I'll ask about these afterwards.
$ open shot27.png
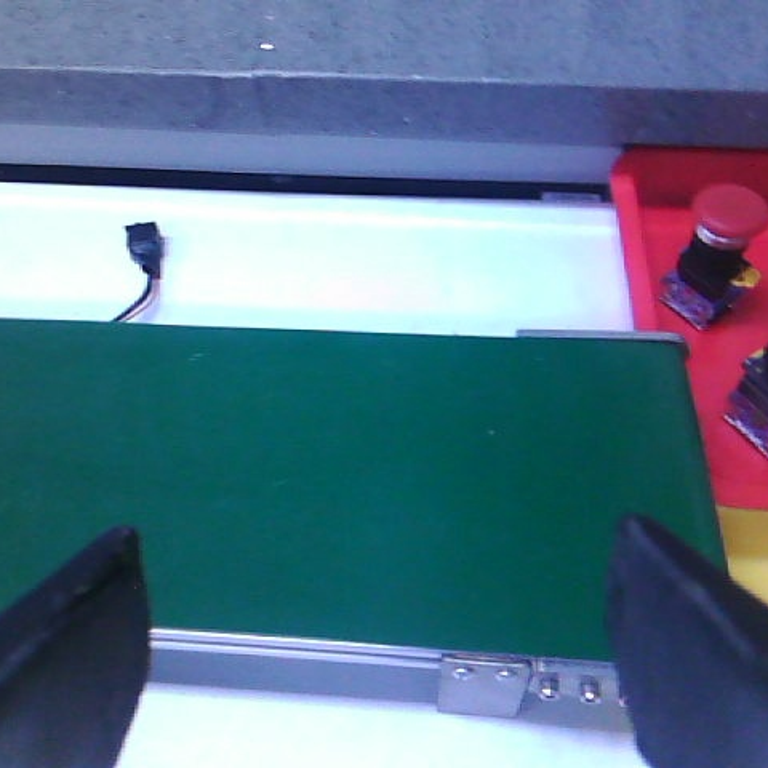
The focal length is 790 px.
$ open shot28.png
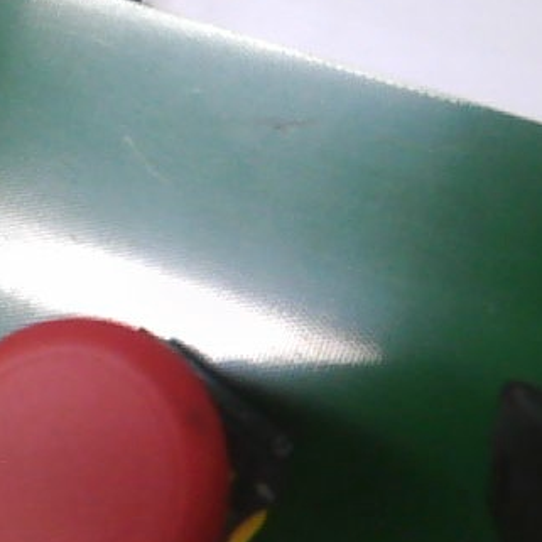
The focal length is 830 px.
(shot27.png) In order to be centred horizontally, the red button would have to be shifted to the left.
